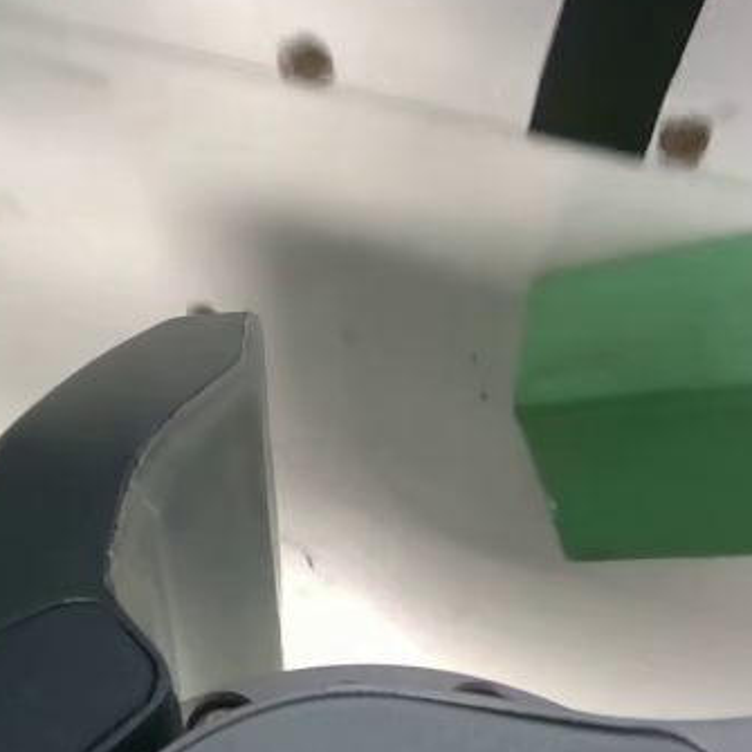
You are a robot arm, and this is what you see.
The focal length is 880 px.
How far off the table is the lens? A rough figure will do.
6 inches
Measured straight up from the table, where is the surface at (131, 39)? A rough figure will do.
0 inches
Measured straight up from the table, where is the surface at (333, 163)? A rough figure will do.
0 inches
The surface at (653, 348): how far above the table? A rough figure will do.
1 inch
